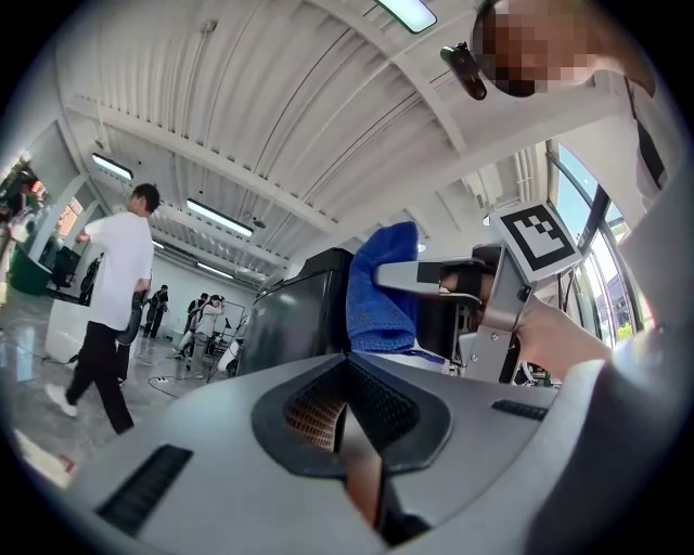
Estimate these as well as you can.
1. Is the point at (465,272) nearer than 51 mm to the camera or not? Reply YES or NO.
NO
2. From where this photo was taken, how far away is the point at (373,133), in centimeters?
132.5 cm
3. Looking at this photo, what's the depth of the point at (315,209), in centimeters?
236.4 cm
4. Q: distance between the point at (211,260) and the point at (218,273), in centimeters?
41.4 cm
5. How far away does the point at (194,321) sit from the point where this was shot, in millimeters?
2505 mm
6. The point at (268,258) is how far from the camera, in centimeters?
372.2 cm
